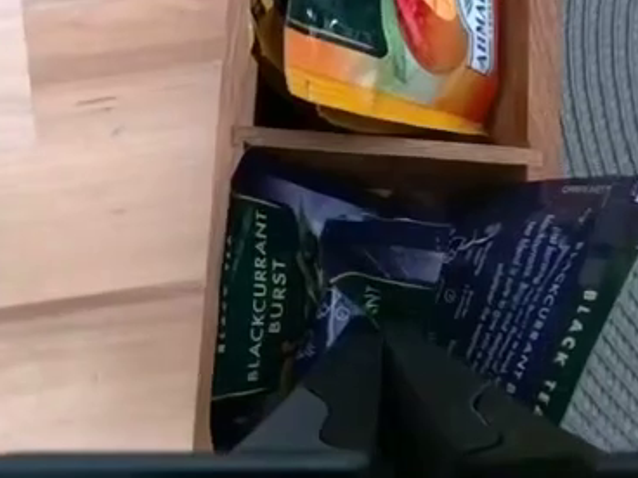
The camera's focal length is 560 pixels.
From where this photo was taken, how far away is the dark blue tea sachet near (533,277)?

approx. 3.9 in

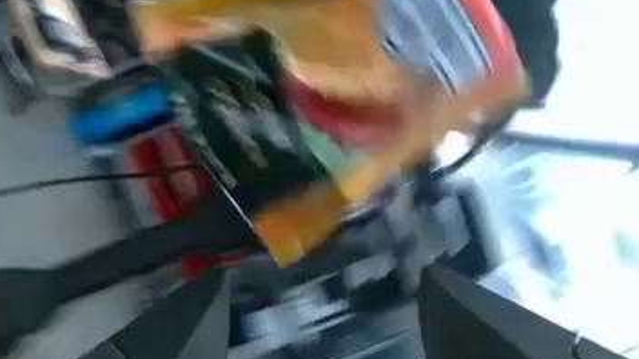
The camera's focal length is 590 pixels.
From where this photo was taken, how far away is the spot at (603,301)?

approx. 129.7 in

